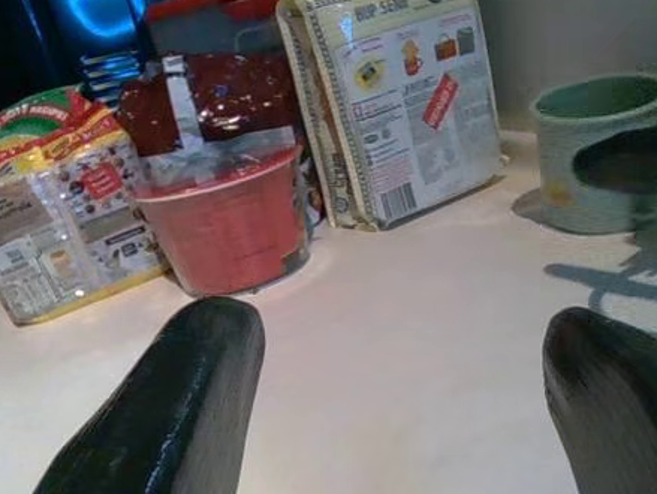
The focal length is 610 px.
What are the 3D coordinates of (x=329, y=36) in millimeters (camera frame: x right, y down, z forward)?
(2, -154, 456)

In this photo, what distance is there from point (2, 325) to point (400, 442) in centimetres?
40.9

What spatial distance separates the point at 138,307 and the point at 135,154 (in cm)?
13.0

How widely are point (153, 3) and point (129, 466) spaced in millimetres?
594

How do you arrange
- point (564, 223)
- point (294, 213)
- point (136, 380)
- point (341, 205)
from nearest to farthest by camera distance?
point (136, 380) → point (564, 223) → point (294, 213) → point (341, 205)

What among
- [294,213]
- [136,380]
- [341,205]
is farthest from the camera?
[341,205]

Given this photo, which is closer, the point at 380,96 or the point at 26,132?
the point at 380,96

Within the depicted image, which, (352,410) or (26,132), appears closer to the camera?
(352,410)

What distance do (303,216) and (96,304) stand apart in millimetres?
191

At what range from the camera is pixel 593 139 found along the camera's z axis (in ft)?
1.18

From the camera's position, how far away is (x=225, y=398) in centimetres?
8.0

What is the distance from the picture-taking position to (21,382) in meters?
0.41

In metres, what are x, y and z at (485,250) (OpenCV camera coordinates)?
(0.108, 0.003, 0.416)

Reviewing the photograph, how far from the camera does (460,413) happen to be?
0.845ft

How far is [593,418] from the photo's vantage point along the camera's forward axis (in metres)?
0.08

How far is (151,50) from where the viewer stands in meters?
0.62

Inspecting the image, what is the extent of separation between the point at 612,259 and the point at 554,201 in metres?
0.07

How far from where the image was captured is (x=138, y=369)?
7.7cm

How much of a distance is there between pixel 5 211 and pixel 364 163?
278 millimetres

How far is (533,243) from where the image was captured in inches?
15.99

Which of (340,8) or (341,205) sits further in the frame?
(341,205)

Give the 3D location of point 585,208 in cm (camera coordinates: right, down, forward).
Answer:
(16.4, -2.4, 38.2)

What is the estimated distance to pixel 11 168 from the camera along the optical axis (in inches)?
19.46
